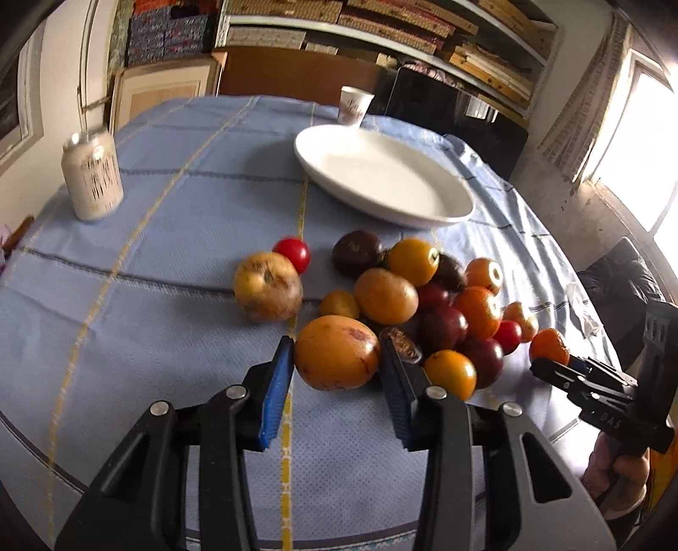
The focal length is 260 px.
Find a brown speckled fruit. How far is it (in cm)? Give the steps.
Location: (335, 349)
Opposite edges: (294, 352), (379, 352)
Size in the image = 379 - 294 = 85 px
Physical size: about 3.6 cm
Distance = focal length * physical size / size in the image = 260 * 3.6 / 85 = 11.0 cm
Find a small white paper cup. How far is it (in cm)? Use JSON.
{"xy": [354, 102], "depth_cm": 45.7}
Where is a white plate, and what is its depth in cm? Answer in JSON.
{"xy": [377, 175], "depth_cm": 35.1}
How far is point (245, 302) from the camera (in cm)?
15.0
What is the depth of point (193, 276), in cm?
18.0
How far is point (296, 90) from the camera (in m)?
1.05
